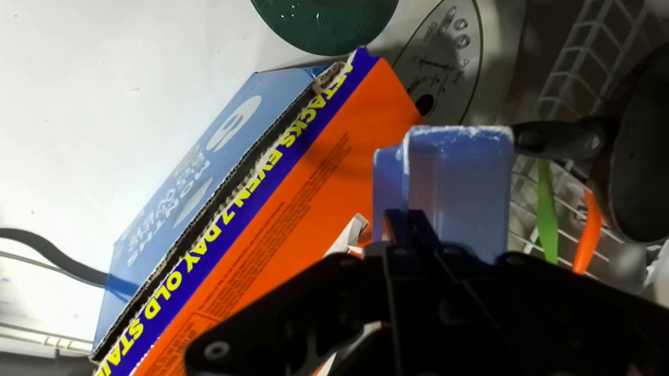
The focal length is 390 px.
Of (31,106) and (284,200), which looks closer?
(284,200)

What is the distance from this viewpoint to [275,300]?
10.2cm

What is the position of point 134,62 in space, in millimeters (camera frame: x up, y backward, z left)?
(148, -458, 235)

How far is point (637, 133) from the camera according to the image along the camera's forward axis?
0.344 m

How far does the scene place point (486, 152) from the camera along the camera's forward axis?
17.9 centimetres

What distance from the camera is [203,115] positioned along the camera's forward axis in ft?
1.648

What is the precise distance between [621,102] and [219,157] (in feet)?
1.206

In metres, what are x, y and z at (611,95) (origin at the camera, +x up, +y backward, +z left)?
(0.089, -0.373, -0.268)

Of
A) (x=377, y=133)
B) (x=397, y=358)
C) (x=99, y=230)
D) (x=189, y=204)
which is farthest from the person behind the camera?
(x=99, y=230)

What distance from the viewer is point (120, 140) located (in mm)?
468

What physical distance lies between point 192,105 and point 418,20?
0.347 metres

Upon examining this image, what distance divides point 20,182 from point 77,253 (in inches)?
4.03

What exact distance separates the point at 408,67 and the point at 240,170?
357 mm

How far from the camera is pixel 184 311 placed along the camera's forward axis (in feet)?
0.744

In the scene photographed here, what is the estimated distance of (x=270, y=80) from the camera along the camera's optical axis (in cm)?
41.4

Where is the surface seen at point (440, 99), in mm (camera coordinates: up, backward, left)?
(118, -516, -141)

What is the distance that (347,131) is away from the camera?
0.819ft

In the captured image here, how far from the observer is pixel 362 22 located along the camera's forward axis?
55.0 centimetres

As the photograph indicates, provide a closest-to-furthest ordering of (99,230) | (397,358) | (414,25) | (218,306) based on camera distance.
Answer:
(397,358)
(218,306)
(99,230)
(414,25)

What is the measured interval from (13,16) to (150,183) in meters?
0.218

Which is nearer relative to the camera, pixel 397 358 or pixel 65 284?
pixel 397 358

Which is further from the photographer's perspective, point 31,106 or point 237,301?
point 31,106

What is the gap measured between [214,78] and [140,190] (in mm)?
170
